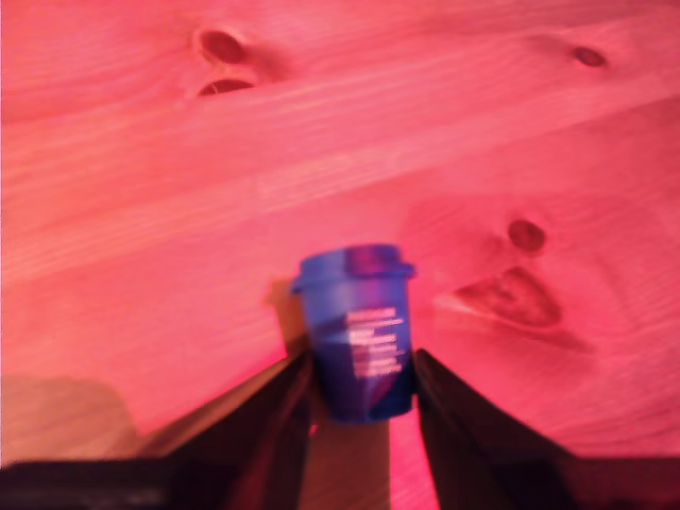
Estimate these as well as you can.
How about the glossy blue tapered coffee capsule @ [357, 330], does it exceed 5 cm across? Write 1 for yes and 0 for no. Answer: 0
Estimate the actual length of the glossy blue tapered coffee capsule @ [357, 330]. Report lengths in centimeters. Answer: I'd put the glossy blue tapered coffee capsule @ [357, 330] at 4.3 cm.
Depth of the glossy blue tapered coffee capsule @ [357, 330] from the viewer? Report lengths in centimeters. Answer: About 11.7 cm.
